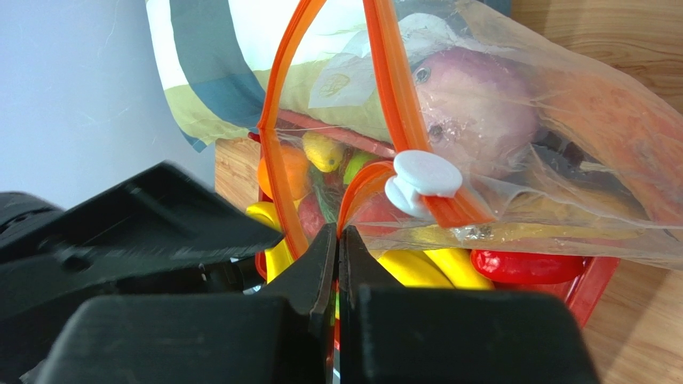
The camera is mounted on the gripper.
Prompt: Distance of the point at column 439, row 272 from the lens, in centimetres? Number only.
Response: 34.4

Prompt: Depth check: which is nearer the camera, the point at column 96, row 85 or the point at column 374, row 319?
Response: point at column 374, row 319

Prompt: What's the range from the camera to the point at column 511, row 256, in centimetres? Number only.
Response: 29.2

Prompt: Checking: how far is the point at column 505, row 314 from my camera right now, in centimetres? Number only.
Response: 3.2

Prompt: The point at column 96, row 85 is how far from the point at column 505, row 314, in centimetres? Number only.
Response: 83.7

